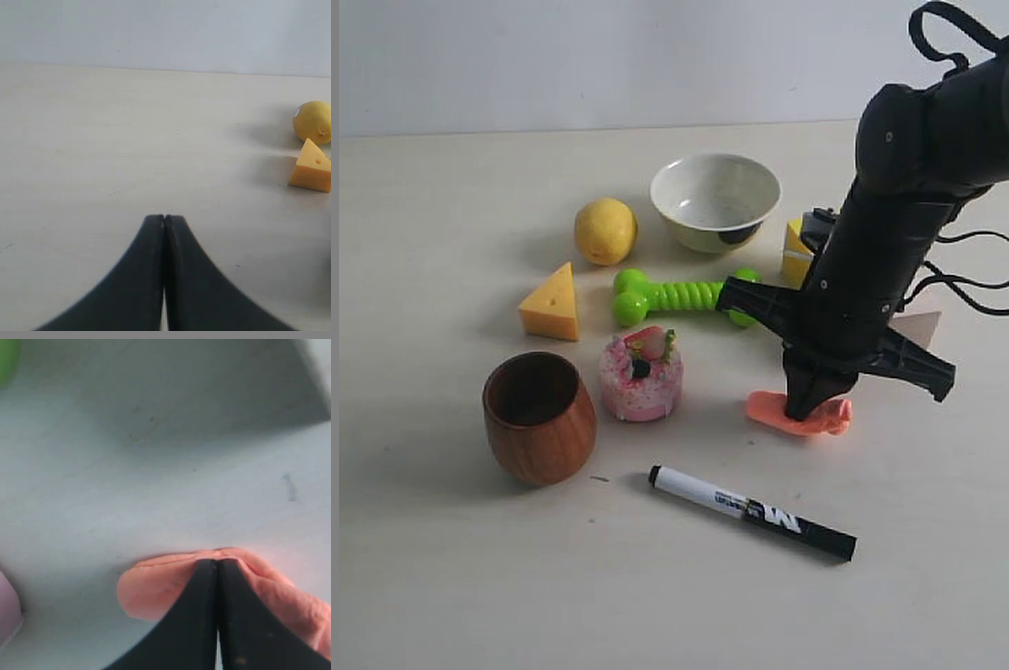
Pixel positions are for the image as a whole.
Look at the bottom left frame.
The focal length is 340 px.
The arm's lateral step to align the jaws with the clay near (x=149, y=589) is 2.3 centimetres to the left.
